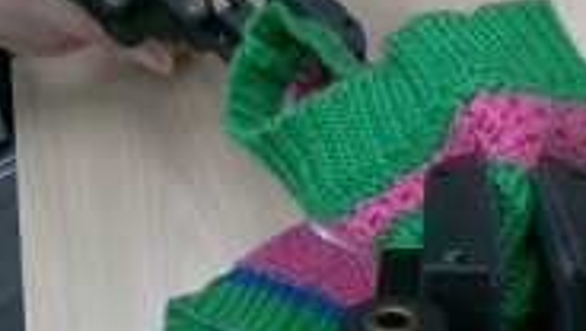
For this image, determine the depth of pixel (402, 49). 13.4 cm.
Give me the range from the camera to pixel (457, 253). 7.5 cm.
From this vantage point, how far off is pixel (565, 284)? 7.2 cm.
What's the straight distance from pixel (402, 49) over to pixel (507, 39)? 2.1 cm.
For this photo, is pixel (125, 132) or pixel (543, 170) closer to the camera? Pixel (543, 170).
